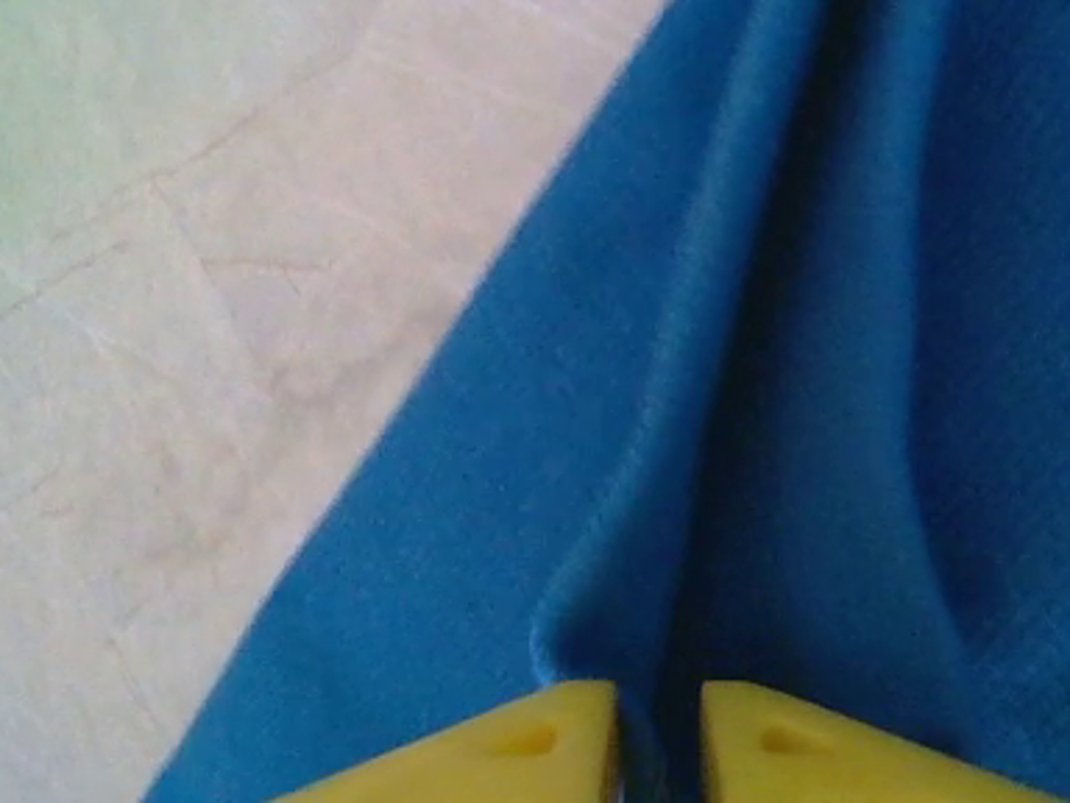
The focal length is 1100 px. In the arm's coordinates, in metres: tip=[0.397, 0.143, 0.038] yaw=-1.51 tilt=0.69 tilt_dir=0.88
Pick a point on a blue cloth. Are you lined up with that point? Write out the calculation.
Blue cloth: at (1001, 352)
Spot straight below the gripper: (656, 740)
Offset right in the picture ≈ 0.024 m
Offset up in the picture ≈ 0.033 m
Picture right, in the arm's axes = (cos(yaw), sin(yaw)) = (cos(-1.51), sin(-1.51)) = (0.061, -0.998)
Picture up, in the arm's axes = (-sin(yaw), cos(yaw)) = (0.998, 0.061)
Move = offset right × picture right + offset up × picture up = 0.024 × (0.061, -0.998) + 0.033 × (0.998, 0.061) = (0.034, -0.022) m
Target = tip + move = (0.397, 0.143) + (0.034, -0.022) = (0.431, 0.121) m
Distance to move = √(0.034² + (-0.022)²) = 0.040 m
Lined up (within 0.02 m)? 0.040 ≥ 0.02, so no
